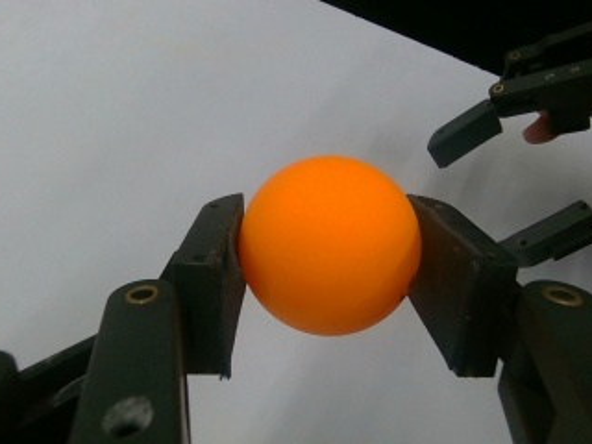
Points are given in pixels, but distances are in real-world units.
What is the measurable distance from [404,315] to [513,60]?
154 millimetres

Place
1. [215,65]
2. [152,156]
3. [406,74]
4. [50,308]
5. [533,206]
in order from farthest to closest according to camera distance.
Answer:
[406,74] > [215,65] > [533,206] > [152,156] > [50,308]

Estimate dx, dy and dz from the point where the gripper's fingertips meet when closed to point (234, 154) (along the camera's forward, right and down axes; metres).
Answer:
(0.156, -0.048, -0.047)

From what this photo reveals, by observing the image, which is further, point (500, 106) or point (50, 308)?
point (500, 106)

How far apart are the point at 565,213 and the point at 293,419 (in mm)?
152

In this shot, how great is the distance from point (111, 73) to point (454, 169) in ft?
0.850

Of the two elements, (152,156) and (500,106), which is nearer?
(500,106)

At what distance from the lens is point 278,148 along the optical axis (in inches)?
10.89

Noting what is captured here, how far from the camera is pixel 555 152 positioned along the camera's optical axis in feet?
1.032

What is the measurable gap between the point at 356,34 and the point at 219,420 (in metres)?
0.325

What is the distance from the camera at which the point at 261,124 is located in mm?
286

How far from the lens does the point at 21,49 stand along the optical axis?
290mm

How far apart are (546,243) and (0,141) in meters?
0.308

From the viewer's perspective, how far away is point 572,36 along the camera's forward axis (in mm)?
207

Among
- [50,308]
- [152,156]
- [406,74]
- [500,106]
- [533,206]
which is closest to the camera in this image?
[50,308]

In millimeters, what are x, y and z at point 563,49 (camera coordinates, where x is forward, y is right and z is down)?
(211, 138, -90)

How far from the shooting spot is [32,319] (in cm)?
19.3

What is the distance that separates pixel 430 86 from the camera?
0.336 meters

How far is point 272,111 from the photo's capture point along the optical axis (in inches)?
11.58

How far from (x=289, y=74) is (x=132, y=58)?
0.121 metres

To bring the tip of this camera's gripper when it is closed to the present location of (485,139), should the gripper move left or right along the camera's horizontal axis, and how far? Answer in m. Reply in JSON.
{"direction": "right", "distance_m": 0.102}

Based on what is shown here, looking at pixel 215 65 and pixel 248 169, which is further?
pixel 215 65

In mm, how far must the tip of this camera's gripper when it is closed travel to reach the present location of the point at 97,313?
145

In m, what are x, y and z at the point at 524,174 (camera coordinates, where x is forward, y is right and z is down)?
(0.297, 0.166, -0.034)

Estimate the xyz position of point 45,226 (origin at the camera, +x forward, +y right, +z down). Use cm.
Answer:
(22.0, -14.1, 0.3)

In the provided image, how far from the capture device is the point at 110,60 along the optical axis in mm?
297

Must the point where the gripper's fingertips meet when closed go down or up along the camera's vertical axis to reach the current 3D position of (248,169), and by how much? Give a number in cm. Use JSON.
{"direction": "up", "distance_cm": 3.7}
